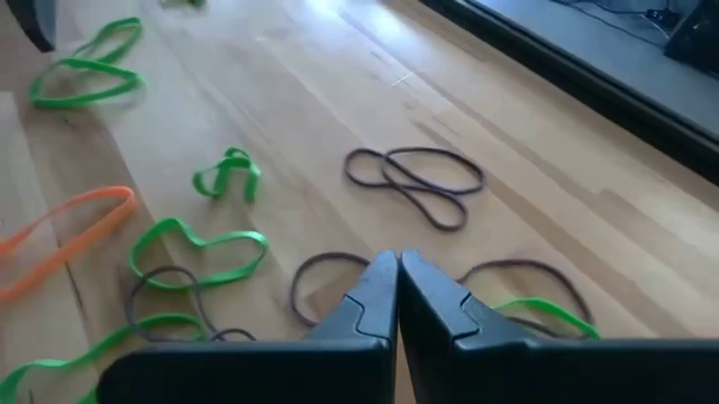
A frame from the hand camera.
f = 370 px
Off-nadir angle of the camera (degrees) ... 38
